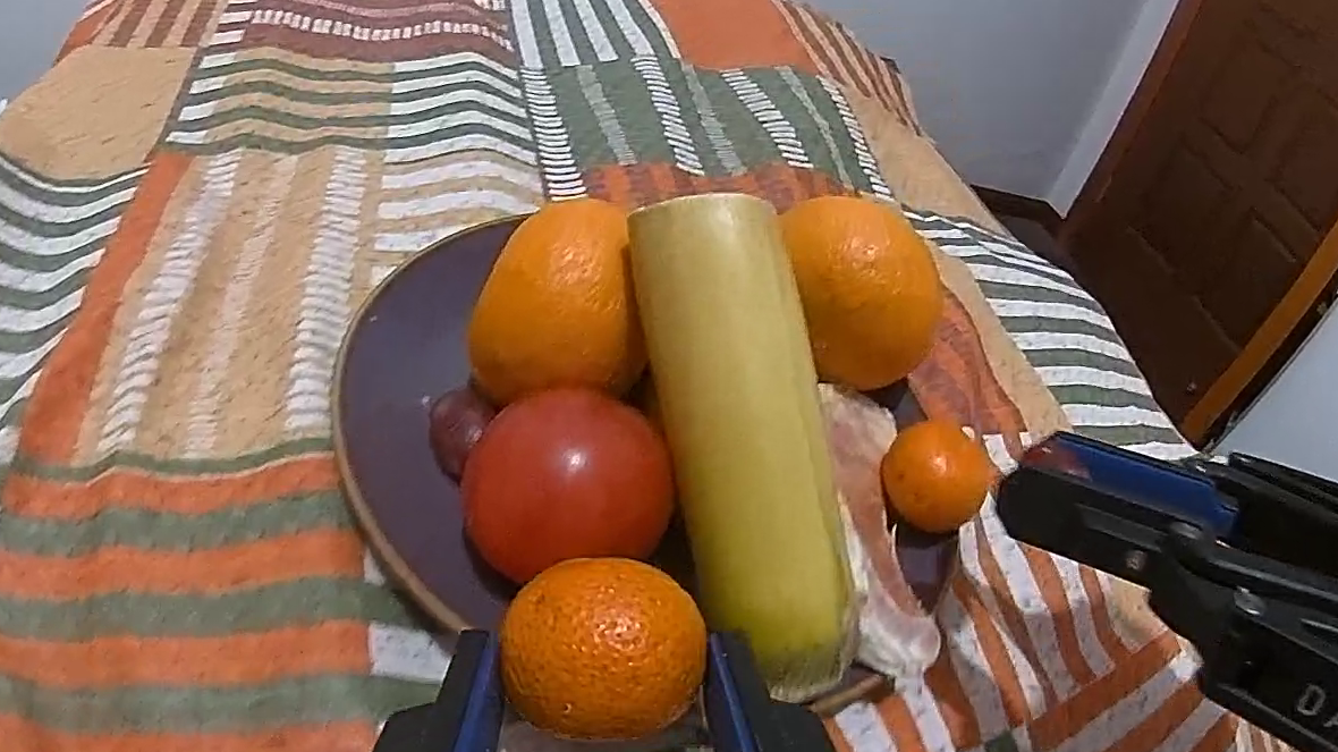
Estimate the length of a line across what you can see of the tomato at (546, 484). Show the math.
Actual size: about 4.5 cm
Opposite edges: (463, 502), (669, 459)
Apparent size = sqrt((669 - 463)^2 + (502 - 459)^2) = 210 px
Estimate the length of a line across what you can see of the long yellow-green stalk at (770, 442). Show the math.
Actual size: about 3.2 cm
Opposite edges: (674, 463), (823, 431)
Apparent size = sqrt((823 - 674)^2 + (463 - 431)^2) = 152 px
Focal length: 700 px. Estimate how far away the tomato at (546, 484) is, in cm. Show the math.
Depth = focal length * actual size / apparent size = 700 * 4.5 / 210 = 15.0 cm
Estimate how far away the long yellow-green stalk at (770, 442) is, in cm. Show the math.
Depth = focal length * actual size / apparent size = 700 * 3.2 / 152 = 14.7 cm
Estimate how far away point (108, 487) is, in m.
0.155
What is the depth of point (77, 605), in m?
0.137
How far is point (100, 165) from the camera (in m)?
0.243
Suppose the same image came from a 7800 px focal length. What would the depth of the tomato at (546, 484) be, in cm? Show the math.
Depth = focal length * actual size / apparent size = 7800 * 4.5 / 210 = 167.1 cm
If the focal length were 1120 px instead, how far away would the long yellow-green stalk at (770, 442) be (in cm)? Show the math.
Depth = focal length * actual size / apparent size = 1120 * 3.2 / 152 = 23.6 cm
